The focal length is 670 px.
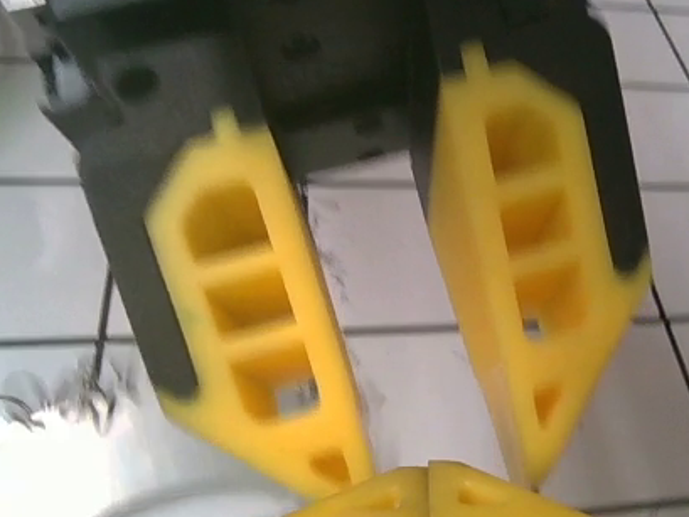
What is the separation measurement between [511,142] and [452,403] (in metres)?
0.245

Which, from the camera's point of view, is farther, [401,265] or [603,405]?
[401,265]

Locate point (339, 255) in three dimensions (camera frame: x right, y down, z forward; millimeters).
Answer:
(-2, -2, 370)

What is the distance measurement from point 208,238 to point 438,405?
245 mm

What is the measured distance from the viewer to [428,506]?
76 mm

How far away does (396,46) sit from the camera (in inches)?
4.46

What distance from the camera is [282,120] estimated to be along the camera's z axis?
0.129 metres

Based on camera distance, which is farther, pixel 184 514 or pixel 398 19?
pixel 184 514

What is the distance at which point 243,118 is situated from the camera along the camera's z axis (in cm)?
9.5

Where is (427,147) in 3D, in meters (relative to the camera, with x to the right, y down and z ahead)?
(0.015, -0.020, 0.120)

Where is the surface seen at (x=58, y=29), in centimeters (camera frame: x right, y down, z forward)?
(-3.9, -3.1, 9.4)

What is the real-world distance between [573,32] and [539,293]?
0.038 metres

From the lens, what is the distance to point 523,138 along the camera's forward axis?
0.097 metres

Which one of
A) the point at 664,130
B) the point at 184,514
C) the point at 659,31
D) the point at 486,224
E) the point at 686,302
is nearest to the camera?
the point at 486,224

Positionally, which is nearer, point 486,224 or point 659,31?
point 486,224

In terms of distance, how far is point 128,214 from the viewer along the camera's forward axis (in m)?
0.094

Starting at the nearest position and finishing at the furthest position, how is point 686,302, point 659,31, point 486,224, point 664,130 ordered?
point 486,224 < point 686,302 < point 664,130 < point 659,31

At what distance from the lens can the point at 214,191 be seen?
3.73 inches

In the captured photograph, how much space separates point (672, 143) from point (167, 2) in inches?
17.19

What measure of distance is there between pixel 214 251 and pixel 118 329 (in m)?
0.254

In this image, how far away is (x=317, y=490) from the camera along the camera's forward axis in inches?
3.75

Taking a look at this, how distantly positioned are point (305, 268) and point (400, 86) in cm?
5.1

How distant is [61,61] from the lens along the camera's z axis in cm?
11.0
